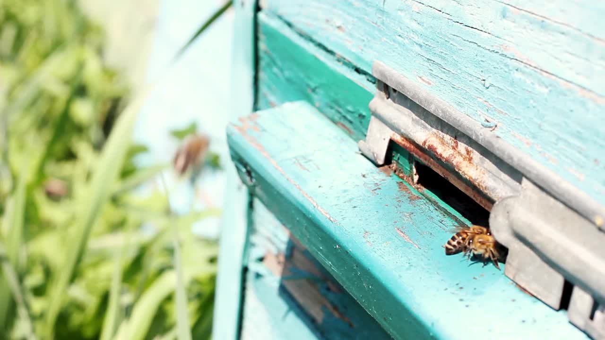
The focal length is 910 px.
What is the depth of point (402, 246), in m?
0.308
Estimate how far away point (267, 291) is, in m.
0.466
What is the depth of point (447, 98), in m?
0.317
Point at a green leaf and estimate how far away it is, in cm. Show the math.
Position in the image: (94, 206)
Opposite edges: (45, 335), (137, 98)
Size in pixels = √((137 - 45)² + (335 - 98)²) = 254 px
True size ≈ 14.0 cm
Distance from the camera = focal length · true size / size in pixels = 910 · 14.0 / 254 = 50.2 cm
